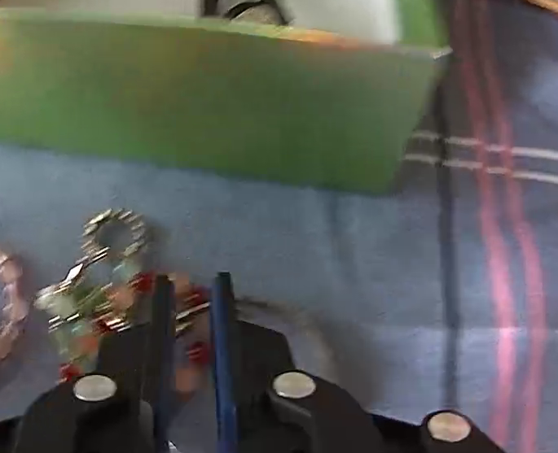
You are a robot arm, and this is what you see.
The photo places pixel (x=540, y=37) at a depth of 25.8cm.
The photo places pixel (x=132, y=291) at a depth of 16.5cm.
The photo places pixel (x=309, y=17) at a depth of 25.5cm.
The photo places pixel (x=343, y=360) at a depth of 16.5cm.
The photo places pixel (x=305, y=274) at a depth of 18.1cm.
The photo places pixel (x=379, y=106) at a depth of 15.7cm.
